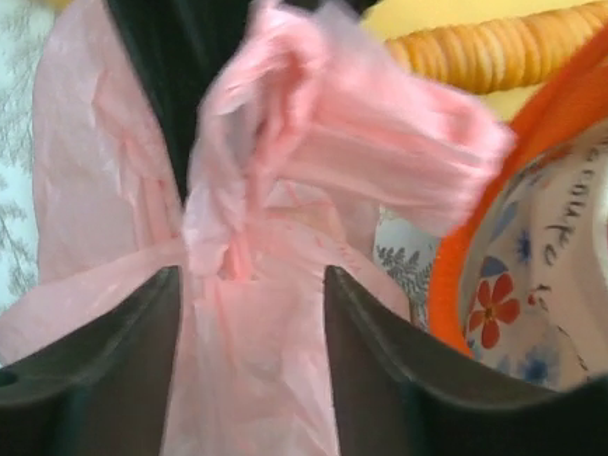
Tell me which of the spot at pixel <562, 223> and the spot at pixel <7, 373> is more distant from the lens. the spot at pixel <562, 223>
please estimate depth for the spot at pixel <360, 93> 0.131 m
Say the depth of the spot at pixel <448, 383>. 0.076 m
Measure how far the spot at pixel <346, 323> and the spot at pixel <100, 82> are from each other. 0.124 m
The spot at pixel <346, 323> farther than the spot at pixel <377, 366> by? 0.028 m
